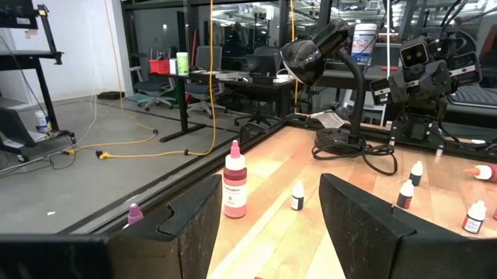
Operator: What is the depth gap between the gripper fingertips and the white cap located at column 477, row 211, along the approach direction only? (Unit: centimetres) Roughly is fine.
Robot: 20
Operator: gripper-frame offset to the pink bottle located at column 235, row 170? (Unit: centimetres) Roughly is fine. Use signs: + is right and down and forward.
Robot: (-3, 10, 22)
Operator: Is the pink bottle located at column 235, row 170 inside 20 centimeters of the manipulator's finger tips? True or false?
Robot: false
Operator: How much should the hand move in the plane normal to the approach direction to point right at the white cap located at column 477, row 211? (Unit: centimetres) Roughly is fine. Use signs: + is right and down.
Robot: (31, 16)
